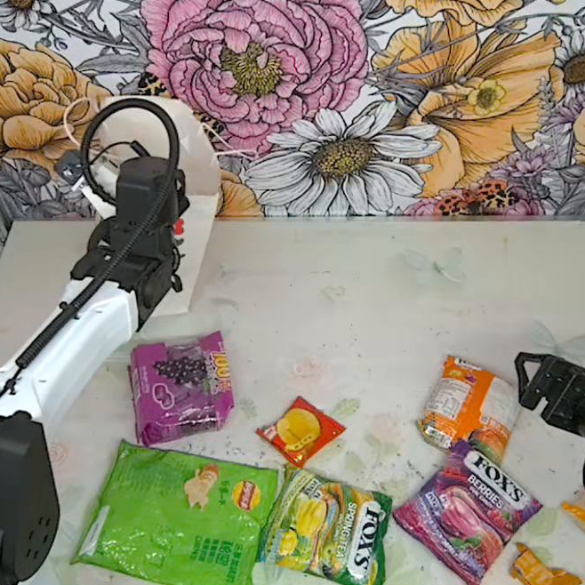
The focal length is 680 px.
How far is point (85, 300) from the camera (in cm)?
58.5
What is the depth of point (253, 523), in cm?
87.6
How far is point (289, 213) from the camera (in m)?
1.26
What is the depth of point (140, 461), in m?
0.91
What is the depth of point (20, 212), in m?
1.25
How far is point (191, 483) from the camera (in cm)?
91.1
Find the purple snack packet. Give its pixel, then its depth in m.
(185, 391), 0.941 m
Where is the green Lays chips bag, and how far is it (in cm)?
(194, 524), 88.0 cm
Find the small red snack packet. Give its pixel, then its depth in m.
(302, 433), 0.944 m
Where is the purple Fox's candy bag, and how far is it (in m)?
(468, 509), 0.866 m
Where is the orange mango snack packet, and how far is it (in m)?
(467, 399), 0.961 m
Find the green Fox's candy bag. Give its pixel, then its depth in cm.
(321, 528), 85.0 cm
